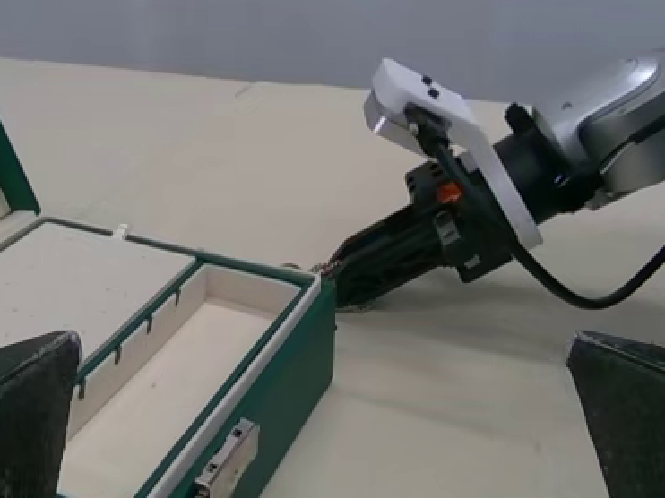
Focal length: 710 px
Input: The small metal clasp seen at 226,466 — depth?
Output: 21.9 centimetres.
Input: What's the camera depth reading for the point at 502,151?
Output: 34.5 centimetres from the camera.
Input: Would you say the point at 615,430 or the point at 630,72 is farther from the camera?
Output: It's the point at 630,72.
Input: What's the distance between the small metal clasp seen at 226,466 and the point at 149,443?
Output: ~3.3 centimetres
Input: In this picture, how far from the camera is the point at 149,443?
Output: Close to 23.4 centimetres.
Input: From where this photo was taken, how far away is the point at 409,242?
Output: Around 35.8 centimetres.
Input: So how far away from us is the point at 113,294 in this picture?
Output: 29.2 centimetres from the camera.
